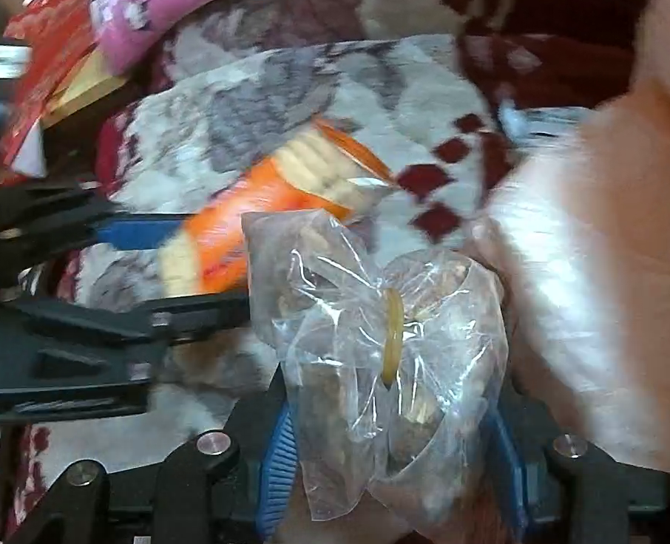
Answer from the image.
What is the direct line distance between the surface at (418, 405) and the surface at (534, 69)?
Roughly 9.7 inches
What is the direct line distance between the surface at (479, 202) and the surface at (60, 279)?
Roughly 15.8 inches
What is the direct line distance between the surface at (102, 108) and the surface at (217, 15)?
Roughly 12.7 inches
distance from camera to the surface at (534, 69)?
Roughly 9.8 inches
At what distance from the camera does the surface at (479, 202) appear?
Roughly 9.2 inches
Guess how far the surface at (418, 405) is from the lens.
Roughly 3.8 inches
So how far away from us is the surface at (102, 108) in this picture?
Roughly 22.9 inches
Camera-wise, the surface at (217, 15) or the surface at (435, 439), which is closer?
The surface at (435, 439)
